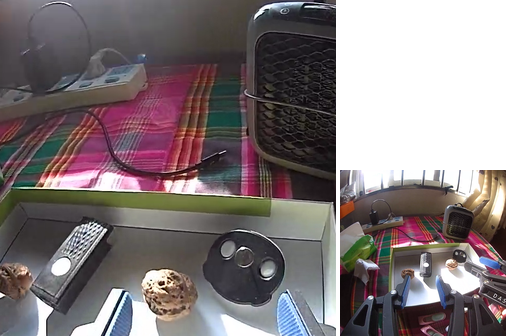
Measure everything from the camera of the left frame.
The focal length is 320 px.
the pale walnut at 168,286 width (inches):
1.1
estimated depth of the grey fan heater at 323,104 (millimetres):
199
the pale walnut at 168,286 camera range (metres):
0.159
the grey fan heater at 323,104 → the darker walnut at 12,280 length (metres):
0.236
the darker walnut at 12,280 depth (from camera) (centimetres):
18.0
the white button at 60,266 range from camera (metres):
0.183
